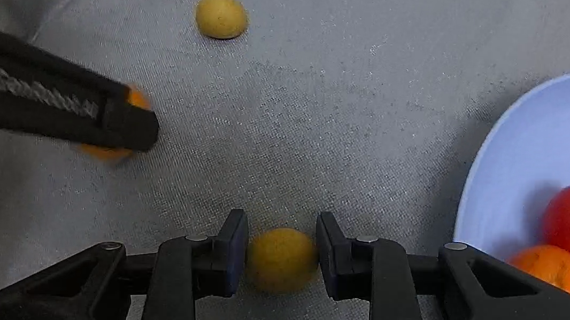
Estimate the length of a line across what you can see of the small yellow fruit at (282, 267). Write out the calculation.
Actual size ≈ 2.3 cm
Opposite edges: (282, 227), (282, 294)
Size in pixels = 294 - 227 = 67 px
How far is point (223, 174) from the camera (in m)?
0.19
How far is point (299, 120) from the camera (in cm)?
20.2
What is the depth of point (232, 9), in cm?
22.0
